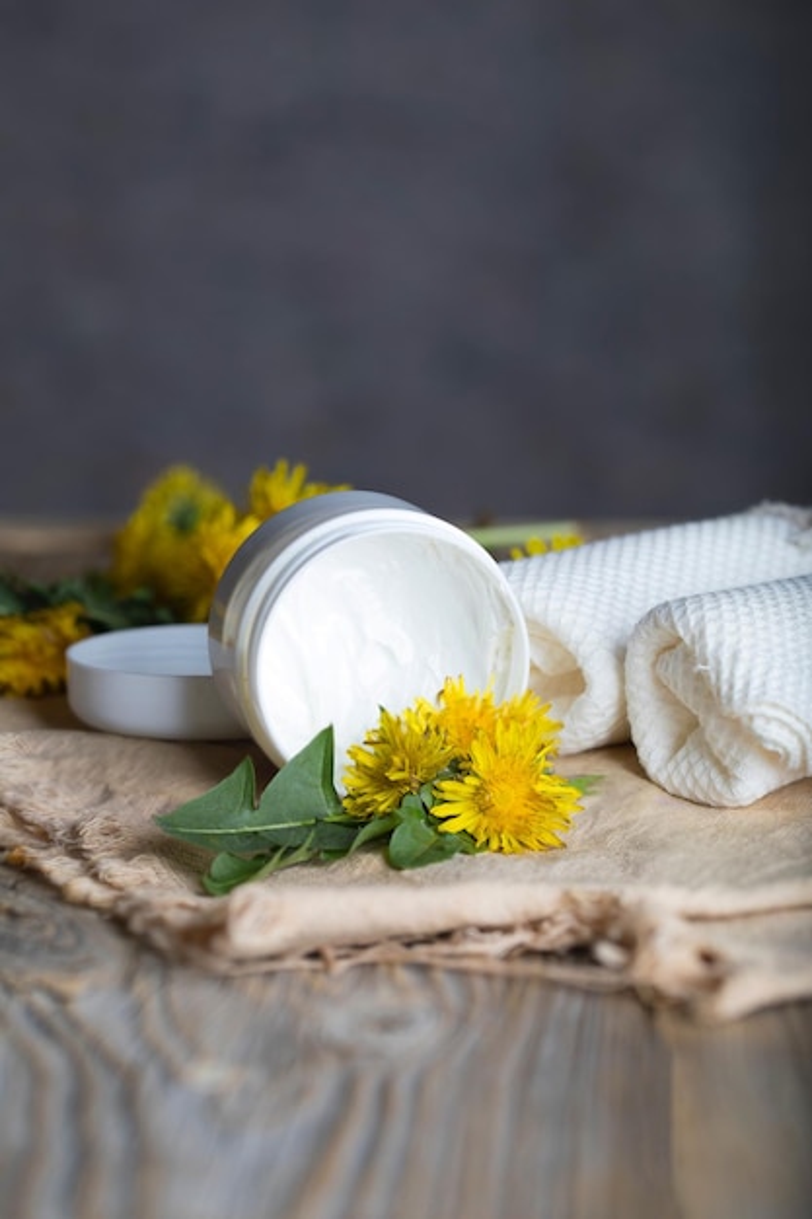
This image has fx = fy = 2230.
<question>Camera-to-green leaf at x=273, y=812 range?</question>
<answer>I'd estimate 48.7 cm.</answer>
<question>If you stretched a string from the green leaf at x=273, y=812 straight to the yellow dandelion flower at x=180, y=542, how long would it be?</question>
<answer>It comes to 21.3 cm.</answer>
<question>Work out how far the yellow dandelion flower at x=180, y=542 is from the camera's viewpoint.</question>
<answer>Estimated at 68.6 cm.</answer>
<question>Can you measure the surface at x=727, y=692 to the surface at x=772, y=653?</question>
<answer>Roughly 1.4 cm in a straight line.</answer>
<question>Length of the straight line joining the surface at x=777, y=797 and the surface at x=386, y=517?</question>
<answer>11.2 cm or so.</answer>
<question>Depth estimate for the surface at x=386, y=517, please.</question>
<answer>Roughly 51.9 cm.</answer>
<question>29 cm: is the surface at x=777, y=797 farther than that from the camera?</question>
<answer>Yes</answer>
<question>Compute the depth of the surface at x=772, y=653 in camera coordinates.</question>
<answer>Its depth is about 50.6 cm.</answer>
